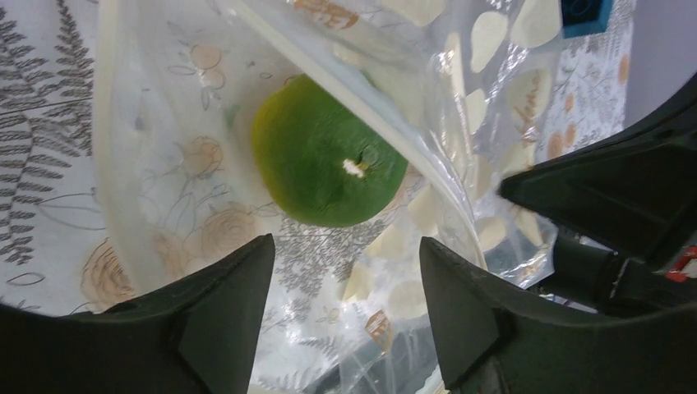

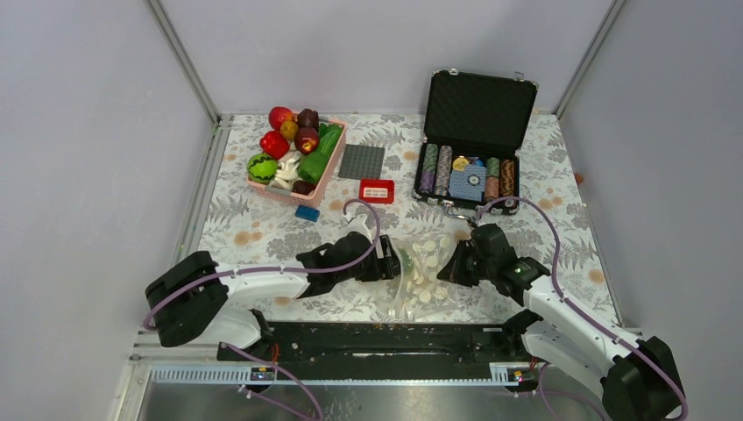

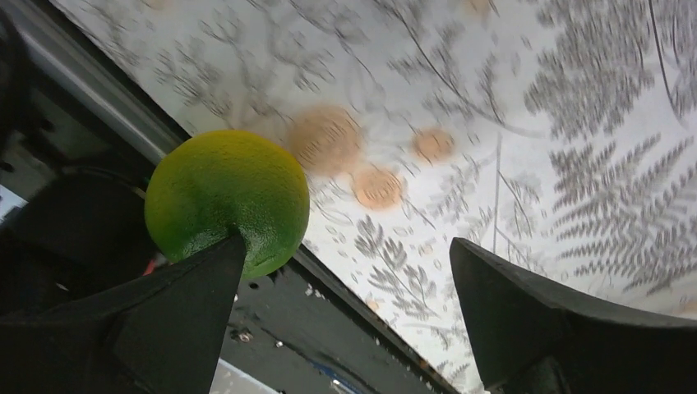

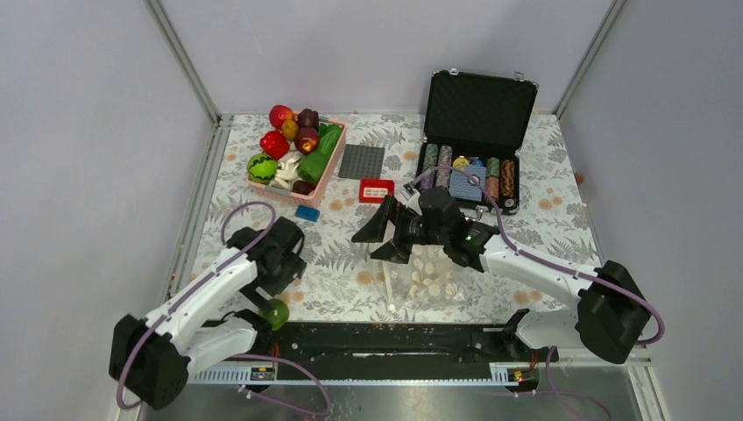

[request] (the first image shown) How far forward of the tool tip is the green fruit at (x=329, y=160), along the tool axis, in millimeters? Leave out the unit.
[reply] 29
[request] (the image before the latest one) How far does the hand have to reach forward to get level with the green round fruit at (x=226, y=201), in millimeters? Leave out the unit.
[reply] 8
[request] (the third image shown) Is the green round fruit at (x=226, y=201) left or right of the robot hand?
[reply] left
